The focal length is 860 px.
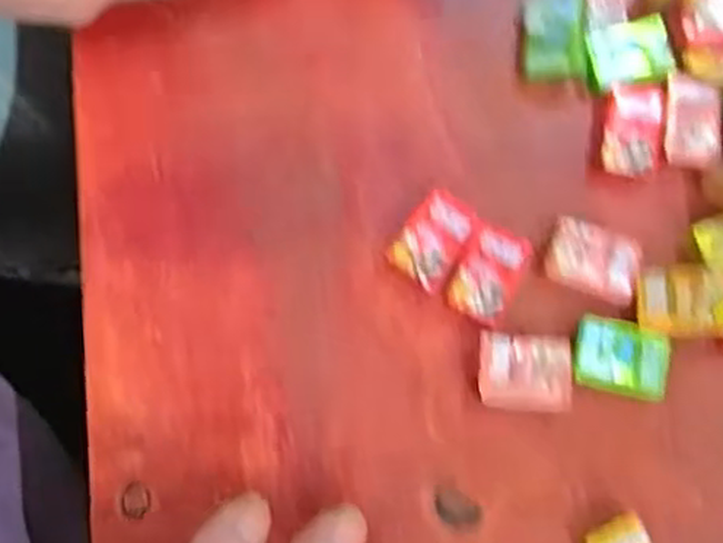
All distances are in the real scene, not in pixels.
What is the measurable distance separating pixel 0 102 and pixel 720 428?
0.991 feet

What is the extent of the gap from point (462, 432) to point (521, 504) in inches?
0.99

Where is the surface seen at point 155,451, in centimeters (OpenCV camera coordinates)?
(-5.7, 5.0, 23.8)

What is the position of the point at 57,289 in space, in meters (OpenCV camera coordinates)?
(-0.161, 0.010, 0.453)

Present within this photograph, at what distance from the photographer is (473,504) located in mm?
239

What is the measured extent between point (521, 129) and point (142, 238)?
0.117 m

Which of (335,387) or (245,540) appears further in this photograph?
(335,387)

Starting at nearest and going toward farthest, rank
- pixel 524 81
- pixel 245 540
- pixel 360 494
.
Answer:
pixel 245 540 < pixel 360 494 < pixel 524 81

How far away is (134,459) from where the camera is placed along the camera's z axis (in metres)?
0.237

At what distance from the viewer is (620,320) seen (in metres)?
0.243

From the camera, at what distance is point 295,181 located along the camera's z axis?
26.0 centimetres

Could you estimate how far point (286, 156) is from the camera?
26.1 cm

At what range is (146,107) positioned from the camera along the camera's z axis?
0.254m

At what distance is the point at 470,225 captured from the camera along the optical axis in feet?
0.810

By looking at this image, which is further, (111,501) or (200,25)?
(200,25)

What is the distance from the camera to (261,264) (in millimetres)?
254

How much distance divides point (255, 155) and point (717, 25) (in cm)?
14.1

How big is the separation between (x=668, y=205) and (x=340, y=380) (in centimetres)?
10.7

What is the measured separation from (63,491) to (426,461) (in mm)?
175

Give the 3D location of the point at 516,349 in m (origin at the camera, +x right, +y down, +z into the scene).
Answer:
(0.043, 0.022, 0.240)

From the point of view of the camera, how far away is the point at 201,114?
0.846ft

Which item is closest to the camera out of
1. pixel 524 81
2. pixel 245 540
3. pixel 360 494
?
pixel 245 540
